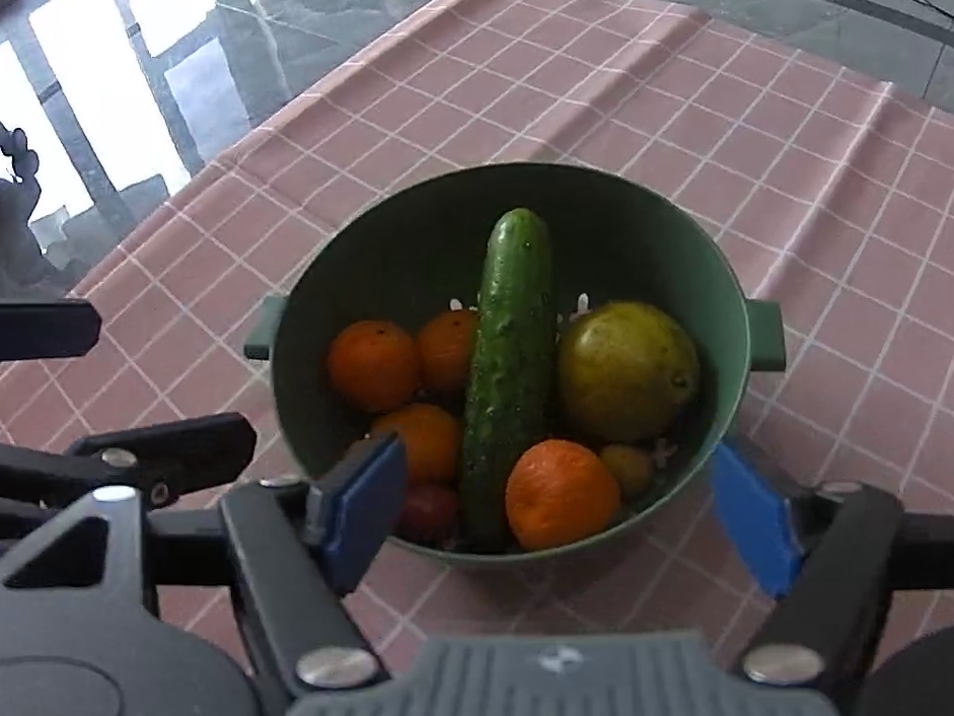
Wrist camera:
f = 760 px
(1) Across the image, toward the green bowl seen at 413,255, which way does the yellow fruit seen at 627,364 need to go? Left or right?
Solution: left
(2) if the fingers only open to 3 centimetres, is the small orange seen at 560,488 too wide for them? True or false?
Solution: true
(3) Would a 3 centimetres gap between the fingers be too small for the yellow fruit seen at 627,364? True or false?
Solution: true
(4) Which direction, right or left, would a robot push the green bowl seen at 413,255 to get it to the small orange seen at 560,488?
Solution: right
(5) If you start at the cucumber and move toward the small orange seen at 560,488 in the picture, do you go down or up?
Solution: down
